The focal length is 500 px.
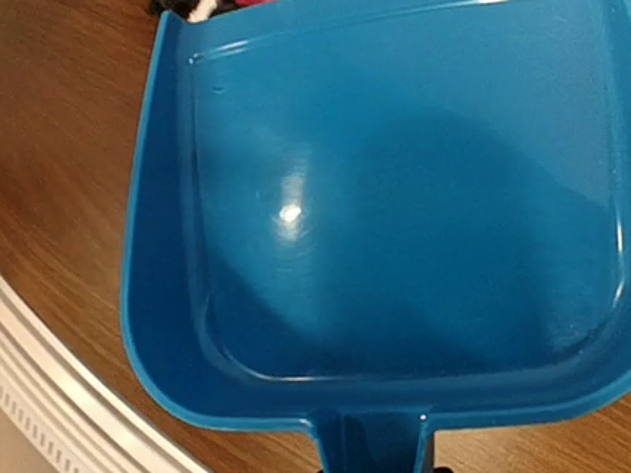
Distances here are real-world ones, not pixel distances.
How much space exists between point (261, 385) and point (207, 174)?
0.055 m

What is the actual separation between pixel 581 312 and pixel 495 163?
38mm

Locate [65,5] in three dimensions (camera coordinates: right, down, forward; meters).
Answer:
(-0.201, -0.178, 0.329)

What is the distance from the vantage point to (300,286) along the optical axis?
0.115m

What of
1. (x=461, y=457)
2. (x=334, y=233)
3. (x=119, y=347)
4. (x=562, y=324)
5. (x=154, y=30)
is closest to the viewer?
(x=562, y=324)

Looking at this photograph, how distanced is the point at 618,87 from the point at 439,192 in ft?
0.159

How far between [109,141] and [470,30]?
0.894 ft

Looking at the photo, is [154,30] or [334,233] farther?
[154,30]

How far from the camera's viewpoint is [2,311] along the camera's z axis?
381mm

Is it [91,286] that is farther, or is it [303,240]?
[91,286]

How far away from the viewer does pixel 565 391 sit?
0.074 m

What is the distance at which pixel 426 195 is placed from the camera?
108mm

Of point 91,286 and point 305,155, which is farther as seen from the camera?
point 91,286

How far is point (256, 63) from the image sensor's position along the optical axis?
0.419ft

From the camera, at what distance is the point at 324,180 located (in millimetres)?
117

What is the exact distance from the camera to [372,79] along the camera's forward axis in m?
0.117

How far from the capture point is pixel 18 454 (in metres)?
0.396

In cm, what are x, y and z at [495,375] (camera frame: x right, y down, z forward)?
(3.6, 2.9, 9.4)

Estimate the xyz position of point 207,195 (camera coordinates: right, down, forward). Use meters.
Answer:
(-0.028, -0.010, 0.126)

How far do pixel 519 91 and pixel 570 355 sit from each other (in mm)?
60

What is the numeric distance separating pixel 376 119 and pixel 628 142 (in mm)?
58

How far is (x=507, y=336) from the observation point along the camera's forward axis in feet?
0.317

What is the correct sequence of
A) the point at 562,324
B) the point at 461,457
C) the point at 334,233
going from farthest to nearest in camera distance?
the point at 461,457, the point at 334,233, the point at 562,324
